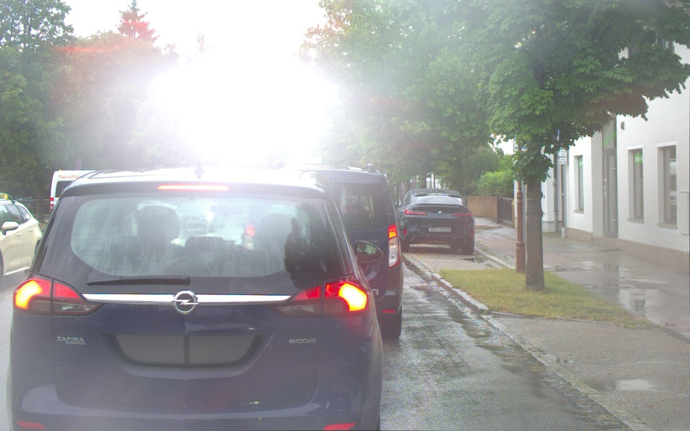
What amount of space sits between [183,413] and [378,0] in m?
38.6

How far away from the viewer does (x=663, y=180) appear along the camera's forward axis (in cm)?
2606

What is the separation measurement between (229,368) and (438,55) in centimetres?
3903

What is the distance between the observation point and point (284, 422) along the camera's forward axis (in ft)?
17.6

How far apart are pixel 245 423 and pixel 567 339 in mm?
8069

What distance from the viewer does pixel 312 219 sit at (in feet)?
17.7

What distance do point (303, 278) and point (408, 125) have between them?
1456 inches

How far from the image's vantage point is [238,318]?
5.34 metres

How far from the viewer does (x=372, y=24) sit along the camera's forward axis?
44.6m

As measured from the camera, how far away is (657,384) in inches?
393

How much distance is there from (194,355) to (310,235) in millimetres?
733

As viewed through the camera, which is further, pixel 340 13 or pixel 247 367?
pixel 340 13

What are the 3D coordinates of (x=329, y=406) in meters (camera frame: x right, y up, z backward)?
(-0.06, -0.85, -5.37)

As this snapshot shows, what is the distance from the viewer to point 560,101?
16.0m

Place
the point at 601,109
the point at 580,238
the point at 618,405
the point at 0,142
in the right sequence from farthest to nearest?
the point at 0,142
the point at 580,238
the point at 601,109
the point at 618,405

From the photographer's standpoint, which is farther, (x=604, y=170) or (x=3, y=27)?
(x=3, y=27)

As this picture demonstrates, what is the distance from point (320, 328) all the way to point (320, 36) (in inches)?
1649

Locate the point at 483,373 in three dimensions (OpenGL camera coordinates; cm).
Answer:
(122, -139, -1063)

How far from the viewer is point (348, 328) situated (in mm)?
5383

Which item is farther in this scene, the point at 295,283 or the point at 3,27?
the point at 3,27

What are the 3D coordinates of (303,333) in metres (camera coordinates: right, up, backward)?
(-0.17, -0.54, -5.45)

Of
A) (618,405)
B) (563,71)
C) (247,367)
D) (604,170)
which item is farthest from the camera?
(604,170)

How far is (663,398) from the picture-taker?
922cm
